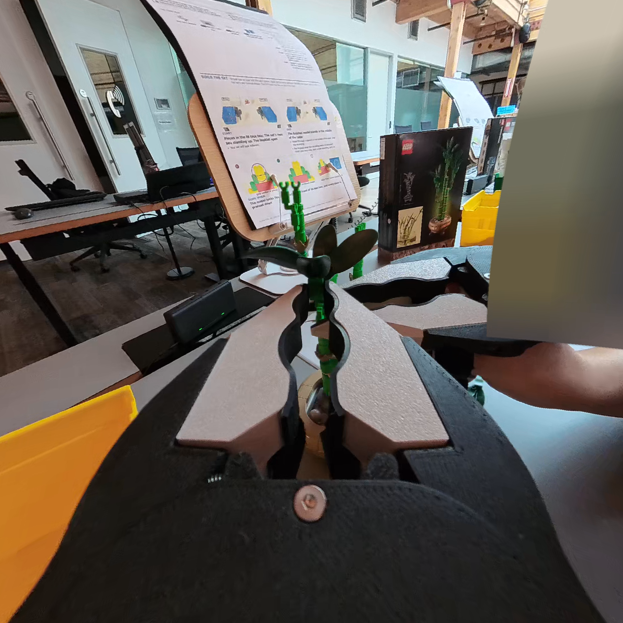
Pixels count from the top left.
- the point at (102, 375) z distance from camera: 40.7 cm.
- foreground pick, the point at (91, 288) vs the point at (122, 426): The point at (122, 426).
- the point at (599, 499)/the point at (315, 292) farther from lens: The point at (599, 499).
